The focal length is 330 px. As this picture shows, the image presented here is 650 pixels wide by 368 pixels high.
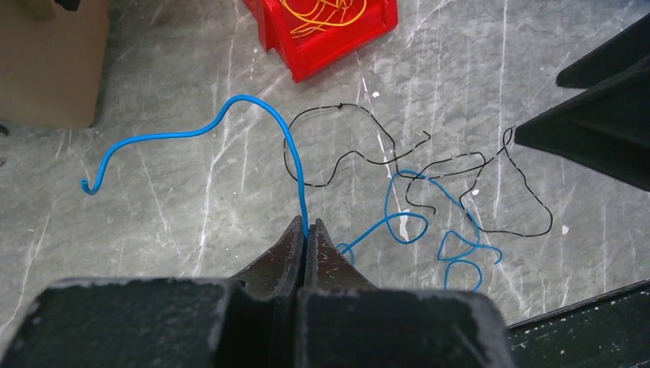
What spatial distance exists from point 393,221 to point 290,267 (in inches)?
9.59

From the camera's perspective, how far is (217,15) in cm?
32.7

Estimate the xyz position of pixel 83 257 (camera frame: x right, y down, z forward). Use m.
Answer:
(-0.203, 0.061, 0.276)

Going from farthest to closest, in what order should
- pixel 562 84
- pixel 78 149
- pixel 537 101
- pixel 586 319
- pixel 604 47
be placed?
pixel 537 101 → pixel 586 319 → pixel 78 149 → pixel 562 84 → pixel 604 47

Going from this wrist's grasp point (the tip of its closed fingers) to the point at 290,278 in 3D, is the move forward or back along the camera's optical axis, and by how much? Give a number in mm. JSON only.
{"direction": "back", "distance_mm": 67}

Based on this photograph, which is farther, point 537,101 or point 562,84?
point 537,101

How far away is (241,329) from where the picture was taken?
0.041m

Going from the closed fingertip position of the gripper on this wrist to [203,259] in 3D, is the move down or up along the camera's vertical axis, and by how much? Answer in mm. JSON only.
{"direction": "down", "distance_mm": 47}

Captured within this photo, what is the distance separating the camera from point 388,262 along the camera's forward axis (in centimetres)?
31.2

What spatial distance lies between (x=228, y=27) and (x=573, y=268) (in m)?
0.429

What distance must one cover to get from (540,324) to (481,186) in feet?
0.481

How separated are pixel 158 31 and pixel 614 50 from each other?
0.377m

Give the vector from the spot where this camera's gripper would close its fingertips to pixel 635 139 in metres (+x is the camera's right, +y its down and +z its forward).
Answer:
(0.165, -0.041, 0.017)

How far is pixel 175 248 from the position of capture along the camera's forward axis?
28.8 cm

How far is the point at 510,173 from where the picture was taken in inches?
13.62

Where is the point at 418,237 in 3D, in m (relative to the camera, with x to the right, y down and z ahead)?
(0.091, 0.050, 0.320)

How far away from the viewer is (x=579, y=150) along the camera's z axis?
0.627ft

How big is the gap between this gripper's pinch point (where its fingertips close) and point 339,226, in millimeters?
165

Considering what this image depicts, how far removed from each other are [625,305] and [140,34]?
0.557 metres

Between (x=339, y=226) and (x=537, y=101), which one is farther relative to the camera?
(x=537, y=101)

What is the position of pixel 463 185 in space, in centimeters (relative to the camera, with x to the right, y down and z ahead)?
(14.2, -0.1, 33.6)

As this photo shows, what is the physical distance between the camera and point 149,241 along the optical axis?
28.6 centimetres

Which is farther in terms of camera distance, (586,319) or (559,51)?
(559,51)

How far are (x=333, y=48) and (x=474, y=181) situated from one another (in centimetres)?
19.3

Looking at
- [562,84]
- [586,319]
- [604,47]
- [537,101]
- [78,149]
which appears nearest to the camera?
[604,47]

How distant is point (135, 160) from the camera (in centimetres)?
29.4

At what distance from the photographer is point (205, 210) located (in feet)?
0.973
